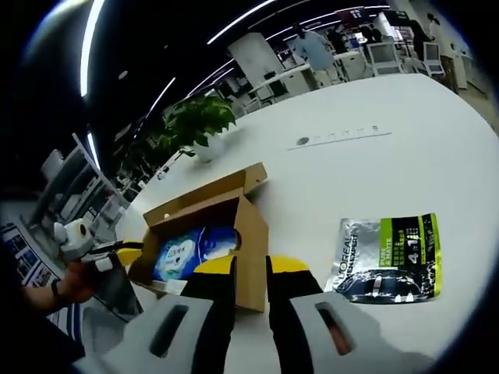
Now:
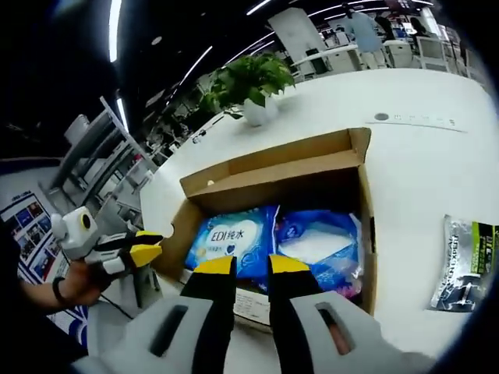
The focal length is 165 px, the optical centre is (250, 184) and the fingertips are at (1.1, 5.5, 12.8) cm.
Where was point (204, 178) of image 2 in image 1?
[161, 212]
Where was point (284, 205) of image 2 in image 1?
[209, 226]
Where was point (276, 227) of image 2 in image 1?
[203, 242]
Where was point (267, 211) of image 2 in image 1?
[198, 232]
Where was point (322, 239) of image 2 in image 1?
[228, 247]
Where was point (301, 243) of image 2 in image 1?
[218, 251]
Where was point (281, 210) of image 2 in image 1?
[207, 230]
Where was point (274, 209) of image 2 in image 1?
[201, 229]
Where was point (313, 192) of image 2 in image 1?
[222, 216]
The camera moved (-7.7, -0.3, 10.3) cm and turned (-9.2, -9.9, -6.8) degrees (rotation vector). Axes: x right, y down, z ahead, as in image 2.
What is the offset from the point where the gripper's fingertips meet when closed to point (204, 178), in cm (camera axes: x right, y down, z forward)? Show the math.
Same point in image 1: (161, 212)
Lens distortion: too large to triangulate
Estimated depth ≈ 34.3 cm
Right of the camera ≈ -9.7 cm
Down from the camera ≈ -1.4 cm
From the fingertips = (right, down, depth) − fingertips = (-9.7, -1.4, 34.3) − (1.1, 5.5, 12.8) = (-10.8, -6.9, 21.5) cm
Between the fingers? no
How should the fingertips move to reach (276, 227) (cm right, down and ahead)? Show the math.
Same point in image 1: (203, 242)
Lens distortion: too large to triangulate
Estimated depth ≈ 19.6 cm
Right of the camera ≈ 3.2 cm
Down from the camera ≈ 5.3 cm
From the fingertips = (right, down, depth) − fingertips = (3.2, 5.3, 19.6) − (1.1, 5.5, 12.8) = (2.1, -0.2, 6.8) cm
Between the fingers? no
